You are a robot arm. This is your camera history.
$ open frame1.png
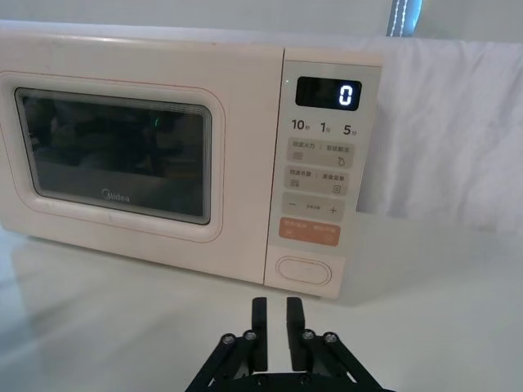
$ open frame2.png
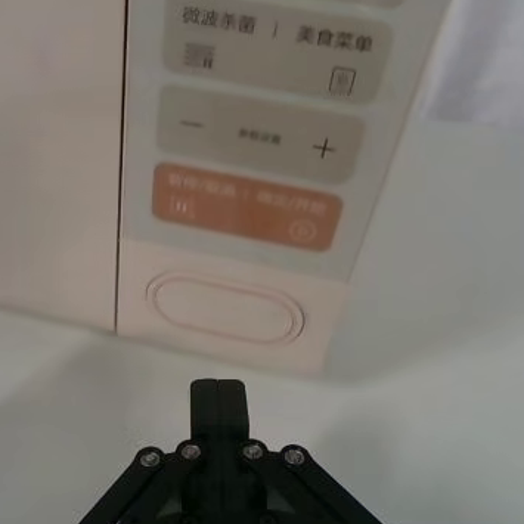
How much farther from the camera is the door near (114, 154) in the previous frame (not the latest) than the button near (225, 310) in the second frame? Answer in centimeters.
13.1 cm
